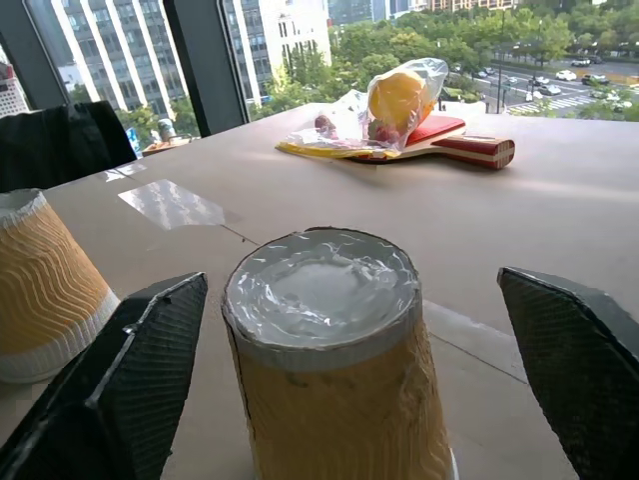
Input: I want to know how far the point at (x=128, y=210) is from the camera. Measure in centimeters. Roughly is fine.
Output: Approx. 44 centimeters.
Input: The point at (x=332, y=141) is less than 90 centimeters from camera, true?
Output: Yes.
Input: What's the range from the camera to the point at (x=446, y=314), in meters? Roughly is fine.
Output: Approx. 0.20 meters.
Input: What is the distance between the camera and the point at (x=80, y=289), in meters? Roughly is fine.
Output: Approx. 0.22 meters.
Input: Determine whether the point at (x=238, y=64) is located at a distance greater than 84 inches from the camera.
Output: No.
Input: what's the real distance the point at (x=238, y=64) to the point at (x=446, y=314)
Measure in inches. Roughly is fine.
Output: Approx. 57 inches.
